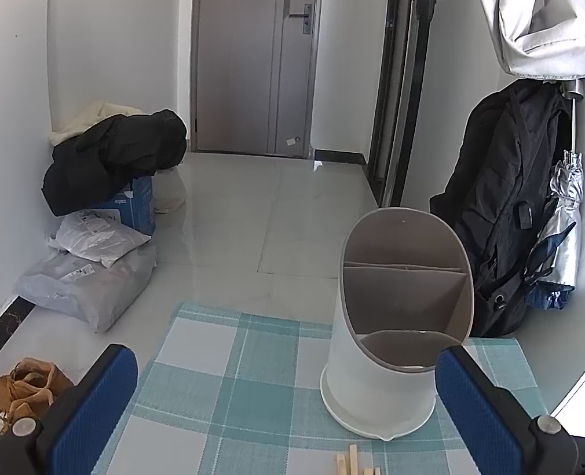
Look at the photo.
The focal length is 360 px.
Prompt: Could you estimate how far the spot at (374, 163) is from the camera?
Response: 2.21 m

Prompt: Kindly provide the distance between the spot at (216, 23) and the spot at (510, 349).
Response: 2.45 m

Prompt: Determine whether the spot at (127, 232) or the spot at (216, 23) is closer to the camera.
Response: the spot at (127, 232)

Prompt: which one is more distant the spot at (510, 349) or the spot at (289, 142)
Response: the spot at (289, 142)

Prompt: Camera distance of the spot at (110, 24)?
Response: 1.21 m

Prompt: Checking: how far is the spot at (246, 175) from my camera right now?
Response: 2.12 m

